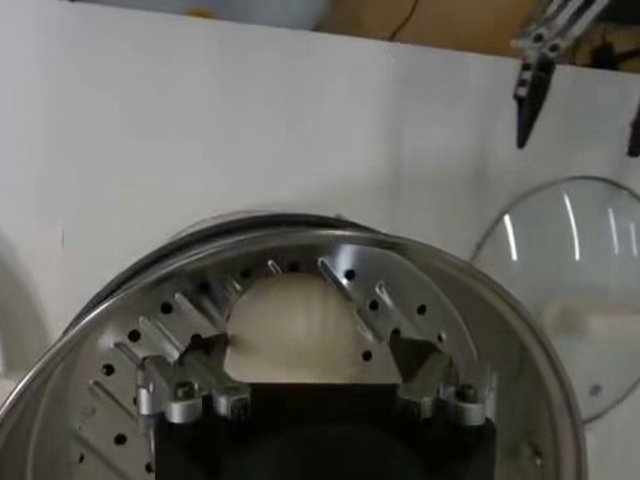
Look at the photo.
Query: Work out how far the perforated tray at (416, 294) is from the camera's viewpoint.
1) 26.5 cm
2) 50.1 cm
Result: 1) 26.5 cm
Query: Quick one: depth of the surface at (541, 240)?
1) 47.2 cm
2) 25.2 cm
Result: 1) 47.2 cm
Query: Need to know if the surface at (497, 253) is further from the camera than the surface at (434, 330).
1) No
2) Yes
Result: 2) Yes
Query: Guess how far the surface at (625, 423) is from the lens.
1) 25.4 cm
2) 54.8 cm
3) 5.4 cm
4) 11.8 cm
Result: 2) 54.8 cm
